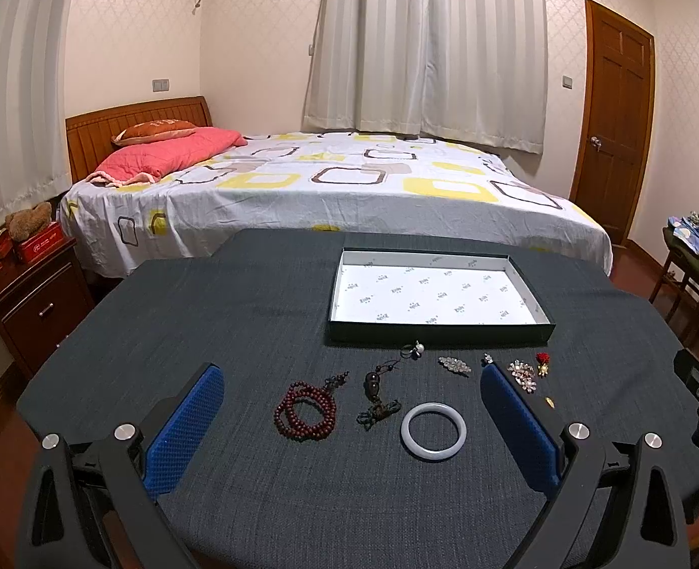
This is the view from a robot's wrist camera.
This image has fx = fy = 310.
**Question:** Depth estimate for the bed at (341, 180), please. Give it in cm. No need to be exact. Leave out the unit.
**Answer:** 89

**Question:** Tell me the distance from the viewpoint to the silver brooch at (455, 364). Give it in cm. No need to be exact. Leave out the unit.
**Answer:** 36

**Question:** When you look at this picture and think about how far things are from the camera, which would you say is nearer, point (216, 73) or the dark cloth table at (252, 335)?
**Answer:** dark cloth table at (252, 335)

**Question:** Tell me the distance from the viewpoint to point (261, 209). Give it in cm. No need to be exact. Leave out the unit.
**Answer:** 80

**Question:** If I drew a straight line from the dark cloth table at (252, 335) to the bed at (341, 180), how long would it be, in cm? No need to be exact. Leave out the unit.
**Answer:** 62

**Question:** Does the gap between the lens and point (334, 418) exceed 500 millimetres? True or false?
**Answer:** False.

